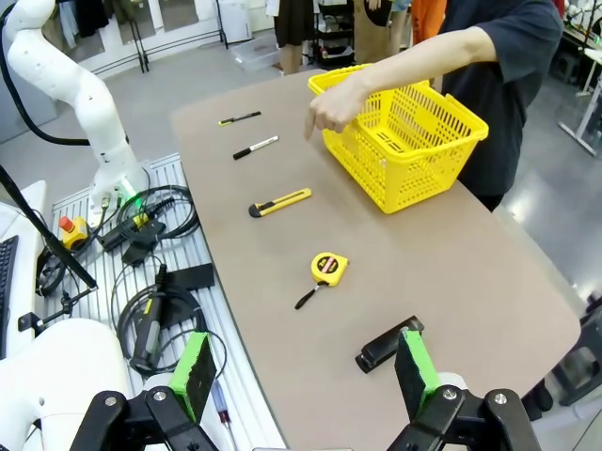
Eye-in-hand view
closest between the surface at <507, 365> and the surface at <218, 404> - The surface at <507, 365>.
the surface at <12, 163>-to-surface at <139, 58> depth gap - 781 mm.
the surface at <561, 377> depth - 1143 mm.
